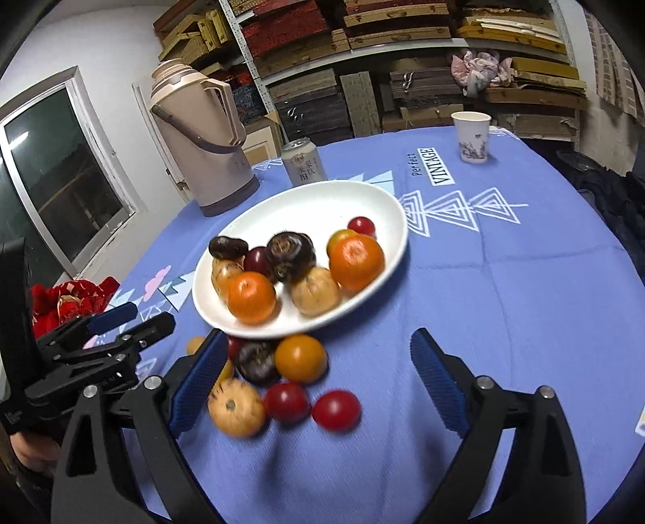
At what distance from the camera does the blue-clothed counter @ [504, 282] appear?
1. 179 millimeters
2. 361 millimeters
1.

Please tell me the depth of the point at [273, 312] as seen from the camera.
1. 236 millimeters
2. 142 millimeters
1.

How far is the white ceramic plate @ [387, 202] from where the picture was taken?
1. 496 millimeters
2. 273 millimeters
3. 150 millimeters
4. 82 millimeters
2.

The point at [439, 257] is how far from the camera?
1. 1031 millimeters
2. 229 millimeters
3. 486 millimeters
2.

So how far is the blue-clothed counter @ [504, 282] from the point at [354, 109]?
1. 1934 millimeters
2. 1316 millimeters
2.

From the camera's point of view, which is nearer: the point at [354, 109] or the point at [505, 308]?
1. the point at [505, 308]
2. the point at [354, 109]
1.

